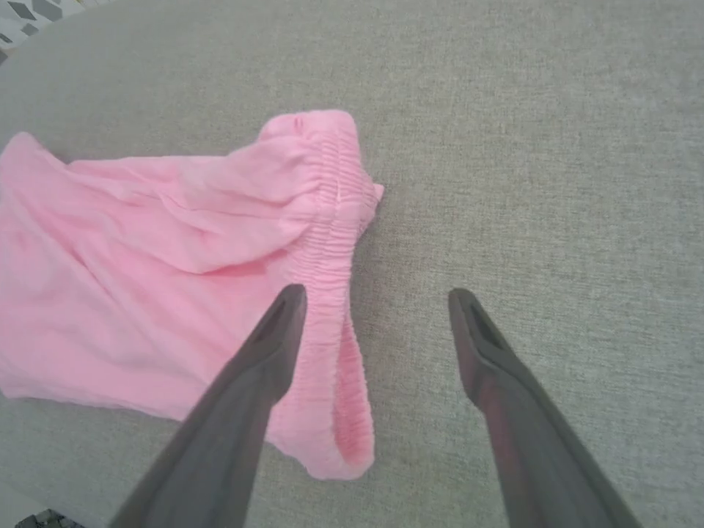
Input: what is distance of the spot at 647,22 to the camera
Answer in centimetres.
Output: The camera is 18.7 cm from the spot at 647,22.
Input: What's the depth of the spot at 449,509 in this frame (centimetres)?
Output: The camera is 13.8 cm from the spot at 449,509.
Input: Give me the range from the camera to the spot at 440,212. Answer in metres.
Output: That's 0.176 m.
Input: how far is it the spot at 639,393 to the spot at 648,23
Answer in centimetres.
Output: roughly 19.7 cm
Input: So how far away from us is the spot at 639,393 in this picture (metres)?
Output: That's 0.130 m.
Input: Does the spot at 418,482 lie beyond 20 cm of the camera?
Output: no
